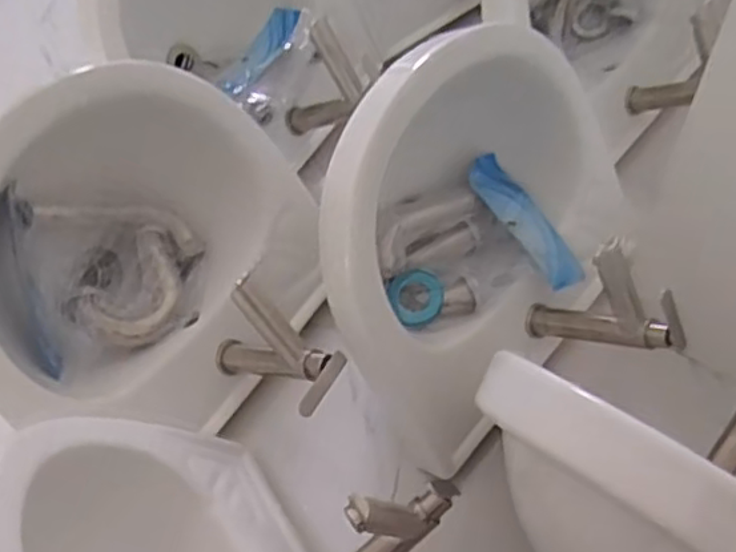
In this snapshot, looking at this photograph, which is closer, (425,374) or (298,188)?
(425,374)

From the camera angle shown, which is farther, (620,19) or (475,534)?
(620,19)

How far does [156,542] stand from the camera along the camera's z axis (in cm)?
65.5

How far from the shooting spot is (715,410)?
0.861m

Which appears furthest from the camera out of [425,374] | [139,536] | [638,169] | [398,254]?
[638,169]

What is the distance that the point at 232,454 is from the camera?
77.8 cm

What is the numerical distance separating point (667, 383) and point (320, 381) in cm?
44.0

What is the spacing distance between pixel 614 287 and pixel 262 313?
33.2cm

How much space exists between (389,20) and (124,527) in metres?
0.872

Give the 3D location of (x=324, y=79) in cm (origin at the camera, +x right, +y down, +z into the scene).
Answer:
(-5.7, -25.8, 105.3)

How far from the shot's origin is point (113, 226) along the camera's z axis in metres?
0.826

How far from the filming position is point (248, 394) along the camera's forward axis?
0.853 m

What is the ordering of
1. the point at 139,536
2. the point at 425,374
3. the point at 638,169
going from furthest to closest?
the point at 638,169 → the point at 425,374 → the point at 139,536

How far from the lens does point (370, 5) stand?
120.8 centimetres

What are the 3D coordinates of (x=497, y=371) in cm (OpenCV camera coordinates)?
(10.4, 7.7, 61.2)

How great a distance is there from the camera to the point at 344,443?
853 millimetres

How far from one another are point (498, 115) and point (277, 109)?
1.041 ft

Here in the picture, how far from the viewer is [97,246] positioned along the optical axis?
805 mm

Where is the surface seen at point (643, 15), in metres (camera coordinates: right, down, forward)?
(0.392, -0.368, 1.122)

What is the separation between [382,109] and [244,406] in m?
0.365

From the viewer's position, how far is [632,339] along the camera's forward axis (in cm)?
75.3

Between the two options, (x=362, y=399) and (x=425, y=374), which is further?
(x=362, y=399)

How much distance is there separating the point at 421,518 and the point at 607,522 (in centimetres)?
15.9
